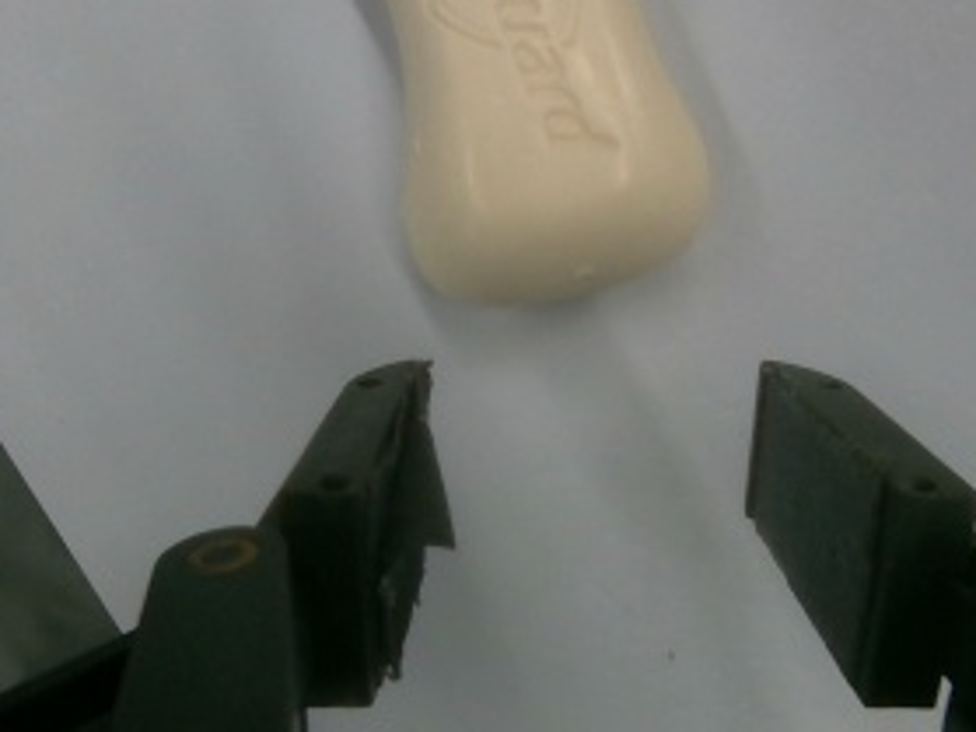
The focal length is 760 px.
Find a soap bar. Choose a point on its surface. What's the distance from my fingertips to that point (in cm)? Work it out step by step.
Where the fingertips would meet: pixel (579, 425), depth ≈ 11.2 cm
Soap bar: pixel (550, 113), depth ≈ 11.8 cm
Forward = object depth - fingertip depth = 11.8 - 11.2 = 0.6 cm
Right of the fingertips ≈ -0.4 cm
Down from the fingertips ≈ -4.8 cm
Straight-line distance = √(forward² + right² + down²) = √(0.6² + (-0.4)² + (-4.8)²) = 4.9 cm
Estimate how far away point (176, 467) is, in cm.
15.8
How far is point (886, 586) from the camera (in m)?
0.072
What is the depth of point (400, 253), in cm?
15.0
